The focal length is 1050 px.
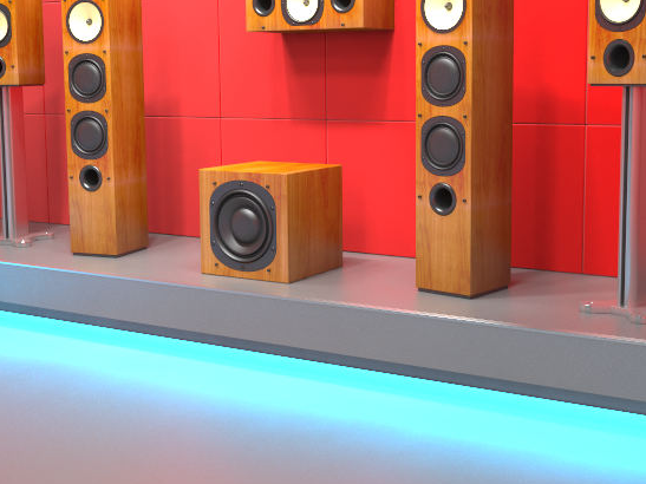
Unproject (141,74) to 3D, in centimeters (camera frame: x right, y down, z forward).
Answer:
(-70, -64, 398)

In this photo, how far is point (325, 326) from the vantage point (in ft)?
10.3

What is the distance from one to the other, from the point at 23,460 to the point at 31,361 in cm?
91

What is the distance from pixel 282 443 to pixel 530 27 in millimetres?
1673

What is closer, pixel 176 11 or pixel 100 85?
pixel 100 85

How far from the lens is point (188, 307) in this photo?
11.2 feet

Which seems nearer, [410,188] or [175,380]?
[175,380]

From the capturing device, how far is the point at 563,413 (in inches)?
114

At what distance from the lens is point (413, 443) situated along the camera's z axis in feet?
8.76

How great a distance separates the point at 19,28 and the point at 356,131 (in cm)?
139

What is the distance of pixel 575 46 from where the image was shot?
3417mm

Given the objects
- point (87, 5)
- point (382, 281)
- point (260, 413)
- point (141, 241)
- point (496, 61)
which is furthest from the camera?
point (141, 241)

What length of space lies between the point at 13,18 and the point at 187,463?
7.28 feet

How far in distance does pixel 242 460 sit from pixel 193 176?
6.48 ft

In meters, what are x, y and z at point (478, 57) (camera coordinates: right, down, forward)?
(0.46, -0.54, 3.06)

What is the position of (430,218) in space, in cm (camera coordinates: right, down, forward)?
(33, -7, 321)

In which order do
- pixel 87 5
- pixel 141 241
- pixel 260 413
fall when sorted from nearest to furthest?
pixel 260 413
pixel 87 5
pixel 141 241

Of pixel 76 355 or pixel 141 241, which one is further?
pixel 141 241

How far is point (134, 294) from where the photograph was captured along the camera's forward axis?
11.6ft

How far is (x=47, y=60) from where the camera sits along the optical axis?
4.68m

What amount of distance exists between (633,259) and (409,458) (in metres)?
0.88

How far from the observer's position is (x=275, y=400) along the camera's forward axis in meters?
3.02

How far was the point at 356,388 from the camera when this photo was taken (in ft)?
10.2
